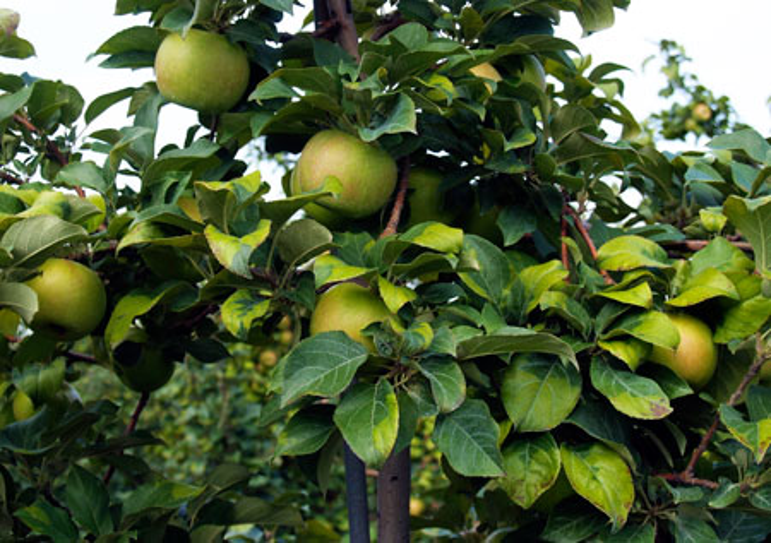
What would you say the width of the green apple at (348,170) is?

~7.6 centimeters

Jaw opening for the apple leaf at (600,478)?

~3.9 centimeters

Measure the straight-line distance from the green leaf at (514,345) to the apple leaf at (600,478).

~12.0 centimeters

